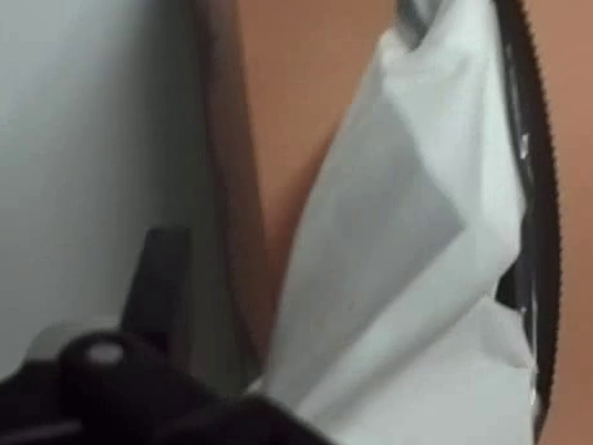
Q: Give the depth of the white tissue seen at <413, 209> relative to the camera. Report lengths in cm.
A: Approx. 22.4 centimeters
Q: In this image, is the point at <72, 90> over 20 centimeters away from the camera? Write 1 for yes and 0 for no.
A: 1
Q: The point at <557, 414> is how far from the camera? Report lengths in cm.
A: Approx. 26.6 centimeters
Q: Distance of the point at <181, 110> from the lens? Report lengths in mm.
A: Approx. 357 millimeters
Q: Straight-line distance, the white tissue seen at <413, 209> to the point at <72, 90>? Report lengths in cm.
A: Approx. 17.2 centimeters
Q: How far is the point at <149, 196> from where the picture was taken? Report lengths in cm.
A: Approx. 35.9 centimeters
